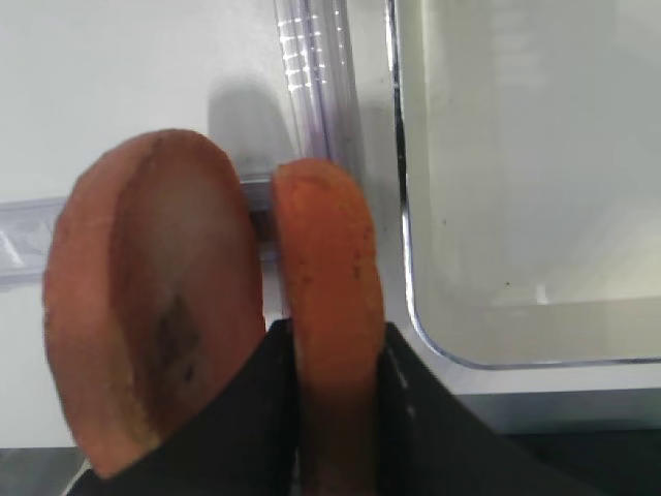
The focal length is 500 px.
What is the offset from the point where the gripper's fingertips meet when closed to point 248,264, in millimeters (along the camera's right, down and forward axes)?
(-29, -15, 47)

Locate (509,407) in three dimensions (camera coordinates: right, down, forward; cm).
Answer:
(7.6, 7.8, 21.9)

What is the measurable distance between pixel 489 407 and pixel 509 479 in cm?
17.3

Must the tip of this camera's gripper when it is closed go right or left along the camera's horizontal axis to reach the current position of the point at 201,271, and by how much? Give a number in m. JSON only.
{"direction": "left", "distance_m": 0.035}

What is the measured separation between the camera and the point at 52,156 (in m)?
0.18

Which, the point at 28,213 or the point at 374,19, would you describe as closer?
the point at 374,19

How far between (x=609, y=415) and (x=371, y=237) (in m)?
0.18

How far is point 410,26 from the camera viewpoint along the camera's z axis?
0.15 metres

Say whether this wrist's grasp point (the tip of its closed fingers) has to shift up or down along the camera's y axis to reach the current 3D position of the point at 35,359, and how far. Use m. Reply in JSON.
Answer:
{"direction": "down", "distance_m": 0.031}

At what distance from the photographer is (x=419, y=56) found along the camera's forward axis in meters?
0.15

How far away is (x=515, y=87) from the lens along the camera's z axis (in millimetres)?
158

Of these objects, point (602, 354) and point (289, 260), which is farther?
point (602, 354)

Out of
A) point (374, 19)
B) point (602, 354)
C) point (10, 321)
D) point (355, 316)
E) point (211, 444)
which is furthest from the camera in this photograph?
point (10, 321)

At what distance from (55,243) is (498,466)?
0.09m

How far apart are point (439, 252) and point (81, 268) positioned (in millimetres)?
125

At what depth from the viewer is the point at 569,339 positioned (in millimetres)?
180

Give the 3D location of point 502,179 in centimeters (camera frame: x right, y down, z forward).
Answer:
(5.8, -1.5, 17.2)

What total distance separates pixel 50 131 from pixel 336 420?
0.488 feet

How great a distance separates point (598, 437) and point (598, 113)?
143 millimetres

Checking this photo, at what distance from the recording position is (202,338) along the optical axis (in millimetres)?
127

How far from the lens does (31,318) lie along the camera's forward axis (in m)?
0.21

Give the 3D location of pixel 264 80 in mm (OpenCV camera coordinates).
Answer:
(-22, -47, 164)

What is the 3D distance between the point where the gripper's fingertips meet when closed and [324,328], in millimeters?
34

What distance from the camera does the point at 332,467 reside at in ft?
0.30

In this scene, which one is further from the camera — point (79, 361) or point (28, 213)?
point (28, 213)

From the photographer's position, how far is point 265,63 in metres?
0.16

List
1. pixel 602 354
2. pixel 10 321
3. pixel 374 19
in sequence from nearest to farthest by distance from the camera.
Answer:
pixel 374 19
pixel 602 354
pixel 10 321
